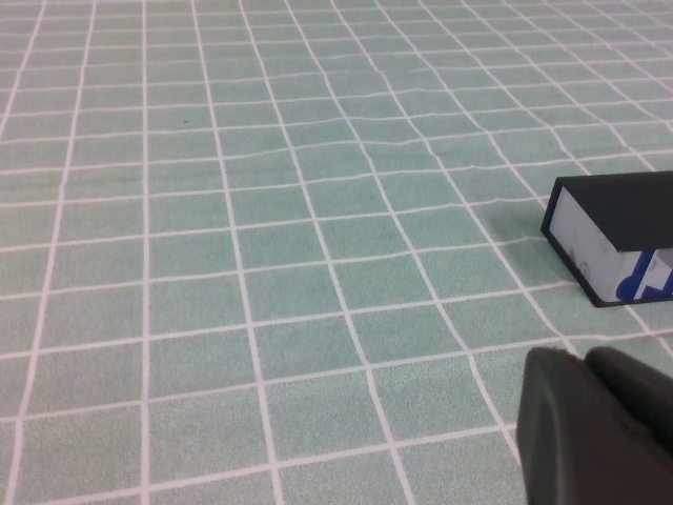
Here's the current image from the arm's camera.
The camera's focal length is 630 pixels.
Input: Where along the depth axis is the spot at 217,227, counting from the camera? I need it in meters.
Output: about 0.378 meters
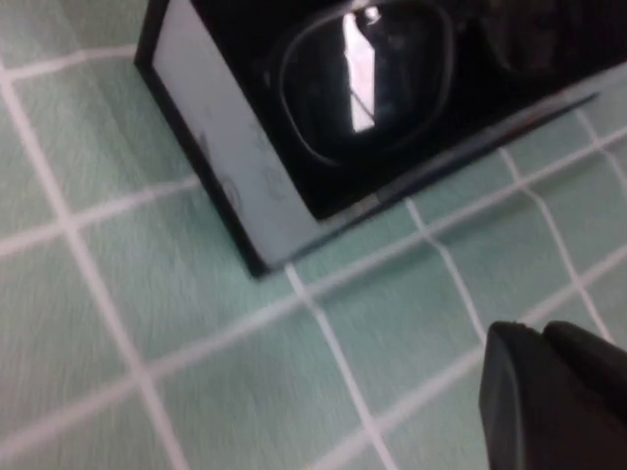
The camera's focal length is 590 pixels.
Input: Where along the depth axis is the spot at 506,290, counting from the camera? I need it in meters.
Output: about 0.228 meters
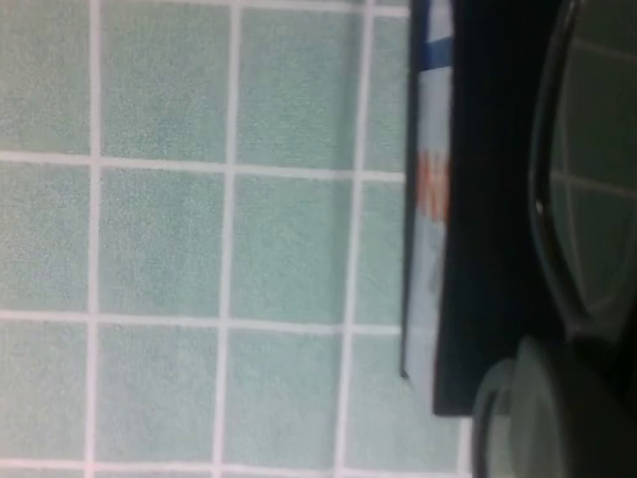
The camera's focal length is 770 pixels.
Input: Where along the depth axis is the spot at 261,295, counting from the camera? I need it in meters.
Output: about 0.239 meters
